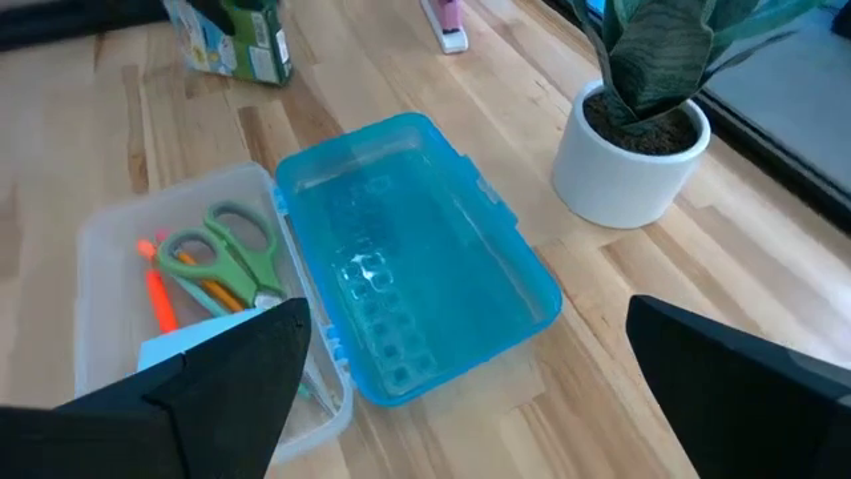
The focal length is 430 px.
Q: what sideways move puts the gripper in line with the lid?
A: Left: 7 millimeters
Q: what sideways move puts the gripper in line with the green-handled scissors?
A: Left: 148 millimeters
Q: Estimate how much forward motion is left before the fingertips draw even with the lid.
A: About 180 millimeters
